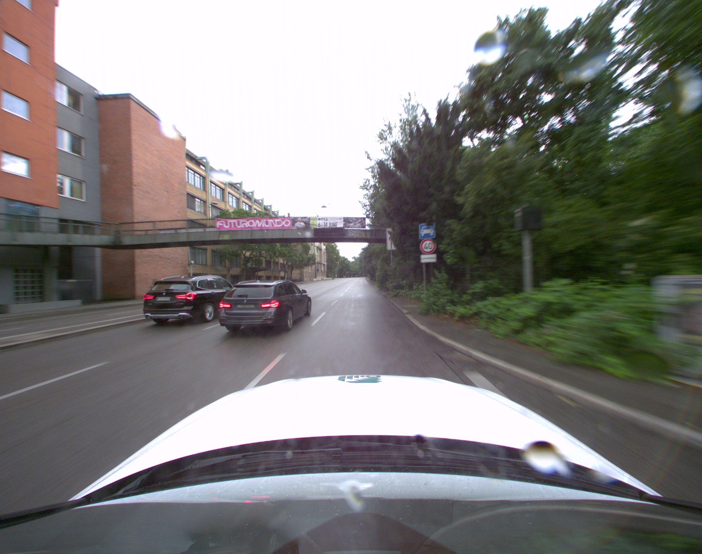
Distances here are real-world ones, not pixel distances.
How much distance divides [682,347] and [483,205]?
5975mm

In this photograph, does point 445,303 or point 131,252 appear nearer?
point 445,303

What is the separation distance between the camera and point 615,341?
416 centimetres

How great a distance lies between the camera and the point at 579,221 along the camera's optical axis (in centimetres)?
726

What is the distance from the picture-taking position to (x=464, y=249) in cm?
853

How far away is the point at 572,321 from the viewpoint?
172 inches

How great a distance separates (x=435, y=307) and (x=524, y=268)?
2.99 m

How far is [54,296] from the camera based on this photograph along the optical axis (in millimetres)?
19246

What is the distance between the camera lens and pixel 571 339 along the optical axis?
4532 millimetres

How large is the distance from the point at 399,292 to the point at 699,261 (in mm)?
11695

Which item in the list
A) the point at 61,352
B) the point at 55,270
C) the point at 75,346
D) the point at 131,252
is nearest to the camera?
the point at 61,352

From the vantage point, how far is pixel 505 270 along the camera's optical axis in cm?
850

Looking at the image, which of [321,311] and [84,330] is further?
[321,311]

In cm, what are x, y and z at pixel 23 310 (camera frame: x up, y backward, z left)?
(-218, -1660, 2101)

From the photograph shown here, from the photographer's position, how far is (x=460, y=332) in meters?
6.66

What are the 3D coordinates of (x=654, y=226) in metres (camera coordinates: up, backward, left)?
(1.27, -6.85, -7.78)

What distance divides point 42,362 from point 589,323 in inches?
387

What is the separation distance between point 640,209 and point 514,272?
11.2 ft

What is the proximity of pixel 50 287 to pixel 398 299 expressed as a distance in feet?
79.2

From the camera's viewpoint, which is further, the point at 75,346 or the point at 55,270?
the point at 55,270

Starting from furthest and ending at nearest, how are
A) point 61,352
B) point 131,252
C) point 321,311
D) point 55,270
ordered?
point 131,252 → point 55,270 → point 321,311 → point 61,352

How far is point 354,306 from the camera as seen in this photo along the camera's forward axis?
1296 cm

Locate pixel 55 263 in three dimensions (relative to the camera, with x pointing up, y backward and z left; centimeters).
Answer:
(88, -1929, 2206)
